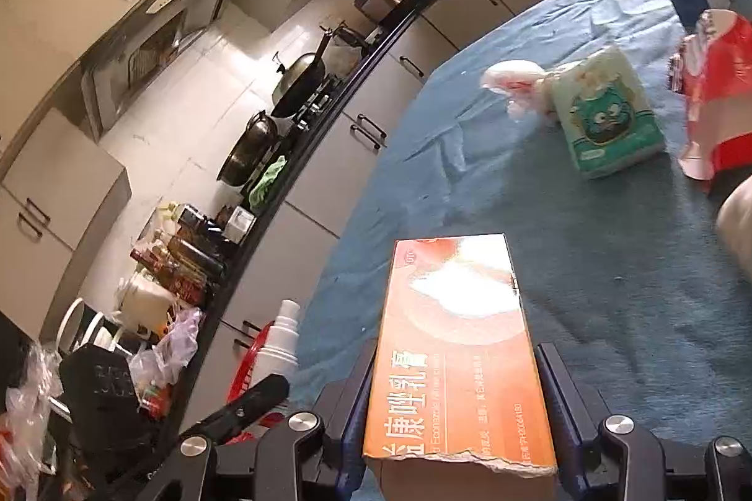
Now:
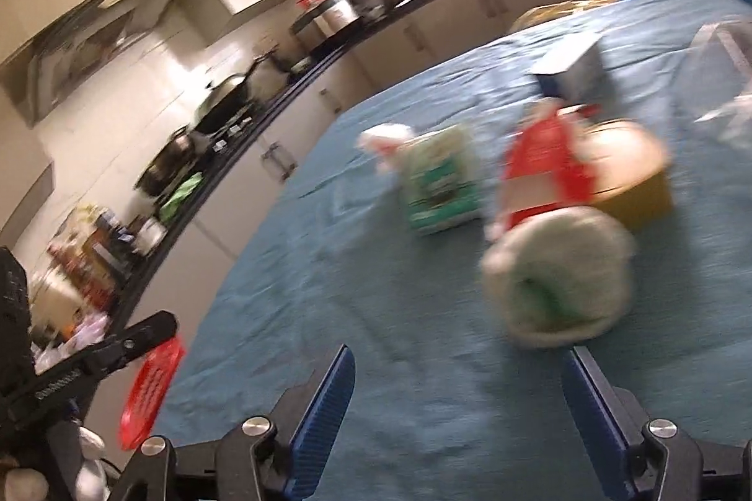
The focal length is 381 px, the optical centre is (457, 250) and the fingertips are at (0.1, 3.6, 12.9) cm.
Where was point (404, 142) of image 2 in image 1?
[542, 75]
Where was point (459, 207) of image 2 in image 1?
[640, 140]
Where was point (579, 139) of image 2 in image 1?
out of view
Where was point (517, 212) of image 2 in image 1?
[726, 142]
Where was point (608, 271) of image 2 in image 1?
out of view
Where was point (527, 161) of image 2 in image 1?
[730, 77]
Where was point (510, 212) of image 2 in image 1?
[717, 143]
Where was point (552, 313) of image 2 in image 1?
out of view
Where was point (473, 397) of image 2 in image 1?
[708, 382]
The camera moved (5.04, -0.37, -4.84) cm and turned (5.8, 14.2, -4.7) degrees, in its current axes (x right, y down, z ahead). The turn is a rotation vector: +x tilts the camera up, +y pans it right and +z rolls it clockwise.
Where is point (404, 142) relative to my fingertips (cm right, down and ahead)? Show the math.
Same point in image 1: (542, 75)
Lens distortion: too large to triangulate
Estimated depth ≈ 32.9 cm
Right of the camera ≈ -4.7 cm
Down from the camera ≈ -9.7 cm
Offset = (right, down, depth) − fingertips = (-4.7, -9.7, 32.9) − (0.1, 3.6, 12.9) = (-4.8, -13.3, 20.0) cm
Between the fingers? no
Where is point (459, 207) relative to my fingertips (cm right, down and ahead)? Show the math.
Same point in image 1: (640, 140)
Lens distortion: too large to triangulate
Estimated depth ≈ 25.5 cm
Right of the camera = (x − centre x) × depth / focal length = (459 − 457) × 25.5 / 381 = 0.1 cm
Down from the camera = (y − centre y) × depth / focal length = (207 − 250) × 25.5 / 381 = -2.9 cm
Offset = (right, down, depth) − fingertips = (0.1, -2.9, 25.5) − (0.1, 3.6, 12.9) = (0.0, -6.5, 12.6) cm
Between the fingers? no
